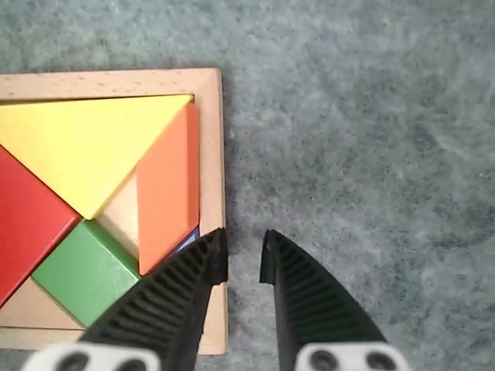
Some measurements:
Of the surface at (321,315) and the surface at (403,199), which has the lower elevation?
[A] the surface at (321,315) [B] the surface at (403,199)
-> [B]
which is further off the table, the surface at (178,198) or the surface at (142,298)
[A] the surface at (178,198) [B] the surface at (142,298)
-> [B]
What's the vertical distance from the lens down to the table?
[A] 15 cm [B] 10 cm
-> [A]
